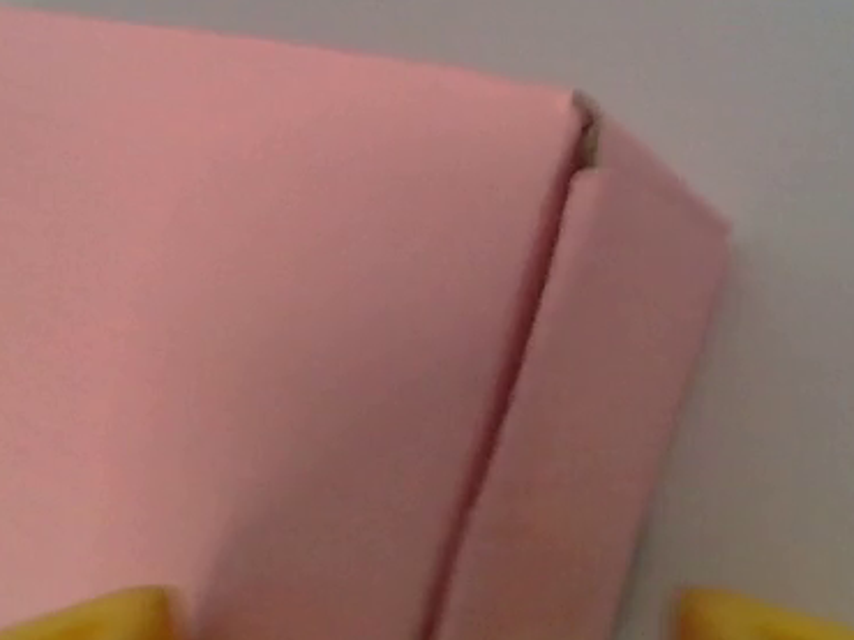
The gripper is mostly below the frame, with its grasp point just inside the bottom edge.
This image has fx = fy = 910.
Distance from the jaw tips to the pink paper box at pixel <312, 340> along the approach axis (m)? About 0.012 metres.
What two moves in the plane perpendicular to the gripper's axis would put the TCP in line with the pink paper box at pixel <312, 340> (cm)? 1.3 centimetres to the left, 2.7 centimetres up.
